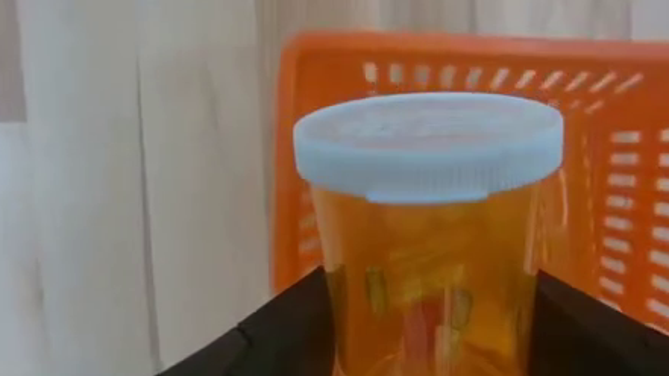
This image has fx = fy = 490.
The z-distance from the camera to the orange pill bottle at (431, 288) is 7.7 cm.
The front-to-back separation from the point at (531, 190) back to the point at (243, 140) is 11.0 cm.
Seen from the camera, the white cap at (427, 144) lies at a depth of 6.8 cm.
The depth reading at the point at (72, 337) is 19.6 cm.
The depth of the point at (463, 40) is 11.6 cm.
